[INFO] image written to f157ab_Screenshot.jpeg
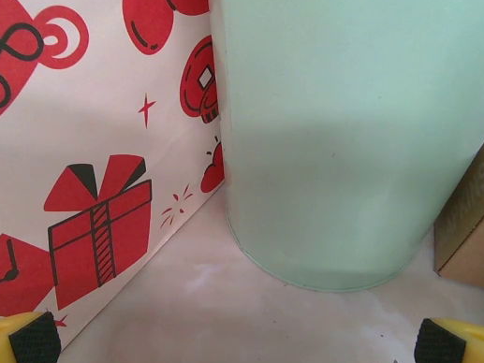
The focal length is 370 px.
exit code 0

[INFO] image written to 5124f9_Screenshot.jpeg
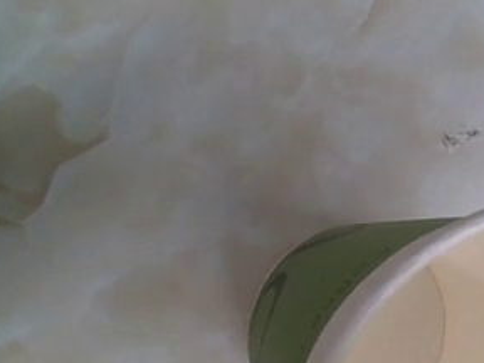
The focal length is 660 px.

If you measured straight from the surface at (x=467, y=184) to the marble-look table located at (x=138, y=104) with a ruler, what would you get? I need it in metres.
0.102 m
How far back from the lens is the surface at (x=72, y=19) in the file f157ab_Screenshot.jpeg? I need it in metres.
0.097 m
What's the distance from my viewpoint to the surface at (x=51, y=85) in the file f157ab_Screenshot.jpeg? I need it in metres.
0.099 m
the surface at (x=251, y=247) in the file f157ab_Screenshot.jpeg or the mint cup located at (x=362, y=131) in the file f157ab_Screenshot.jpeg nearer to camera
the mint cup located at (x=362, y=131) in the file f157ab_Screenshot.jpeg
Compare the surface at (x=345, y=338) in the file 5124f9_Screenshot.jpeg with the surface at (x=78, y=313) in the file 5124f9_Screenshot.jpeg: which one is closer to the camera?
the surface at (x=345, y=338) in the file 5124f9_Screenshot.jpeg
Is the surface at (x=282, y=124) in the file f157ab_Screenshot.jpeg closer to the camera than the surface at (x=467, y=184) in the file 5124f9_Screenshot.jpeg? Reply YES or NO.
YES
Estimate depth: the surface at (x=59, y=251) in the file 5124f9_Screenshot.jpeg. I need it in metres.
0.195 m
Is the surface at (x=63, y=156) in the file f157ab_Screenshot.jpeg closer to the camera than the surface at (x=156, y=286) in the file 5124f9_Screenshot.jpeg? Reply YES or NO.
YES
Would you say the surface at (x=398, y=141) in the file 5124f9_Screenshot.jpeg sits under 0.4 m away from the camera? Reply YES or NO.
YES
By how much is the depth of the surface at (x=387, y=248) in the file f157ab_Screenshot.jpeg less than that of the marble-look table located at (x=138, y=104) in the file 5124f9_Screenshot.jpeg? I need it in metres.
0.048 m
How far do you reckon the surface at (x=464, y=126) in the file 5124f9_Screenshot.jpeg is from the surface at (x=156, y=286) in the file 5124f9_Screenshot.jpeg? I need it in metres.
0.106 m
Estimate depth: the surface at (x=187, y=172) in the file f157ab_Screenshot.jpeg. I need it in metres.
0.174 m
